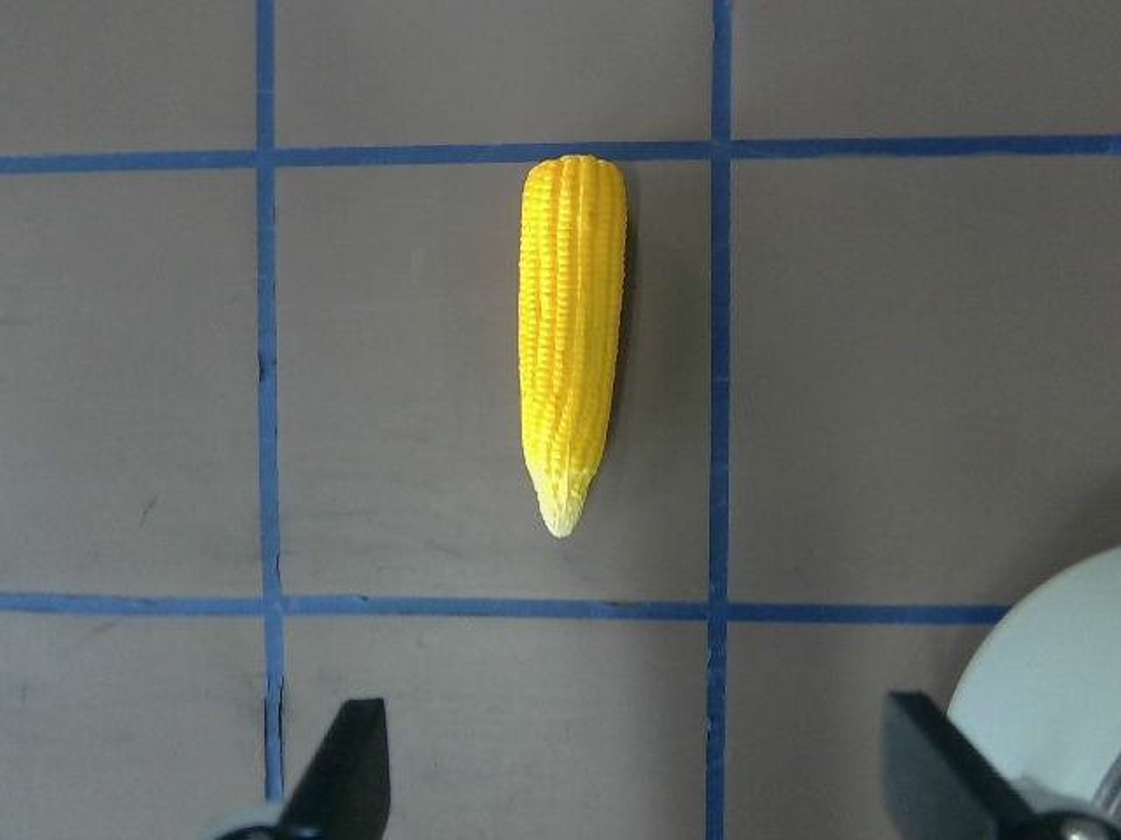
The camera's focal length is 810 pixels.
Query: please estimate depth for the corn at [573, 196]
Result: Looks like 38.5 centimetres.
Query: Do you know how wide the corn at [573, 196] is?
Result: Best guess: 4.8 centimetres.
Query: From the image, estimate how long the corn at [573, 196] really is.
Result: I'd guess 18.6 centimetres.
